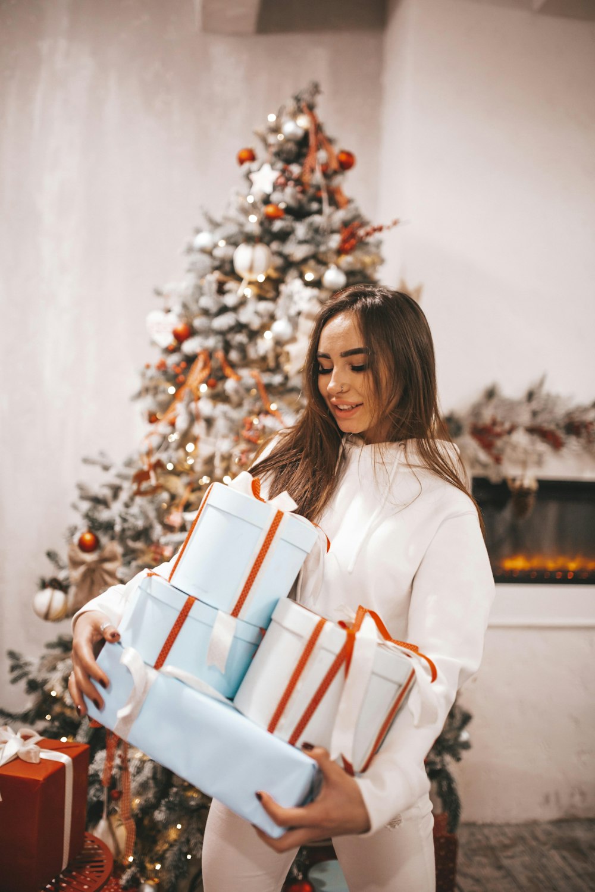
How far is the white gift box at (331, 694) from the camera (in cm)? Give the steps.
Edges: (257, 648), (399, 712)
Actual span ≈ 23.4 cm
Span in the image = √((399 - 257)² + (712 - 648)²) = 156 px
Focal length ≈ 600 px
Depth = focal length × actual span / span in the image = 600 × 23.4 / 156 = 90.0 cm
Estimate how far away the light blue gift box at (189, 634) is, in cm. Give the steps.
Edges: (126, 607), (248, 667)
Actual span ≈ 22.4 cm
Span in the image = √((248 - 126)² + (667 - 607)²) = 136 px
Depth = focal length × actual span / span in the image = 600 × 22.4 / 136 = 98.8 cm
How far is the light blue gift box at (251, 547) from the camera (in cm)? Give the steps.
Edges: (188, 531), (294, 581)
Actual span ≈ 19.2 cm
Span in the image = √((294 - 188)² + (581 - 531)²) = 117 px
Depth = focal length × actual span / span in the image = 600 × 19.2 / 117 = 98.5 cm
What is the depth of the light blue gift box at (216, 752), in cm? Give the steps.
Edges: (97, 660), (312, 799)
Actual span ≈ 39.0 cm
Span in the image = √((312 - 97)² + (799 - 660)²) = 256 px
Depth = focal length × actual span / span in the image = 600 × 39.0 / 256 = 91.4 cm
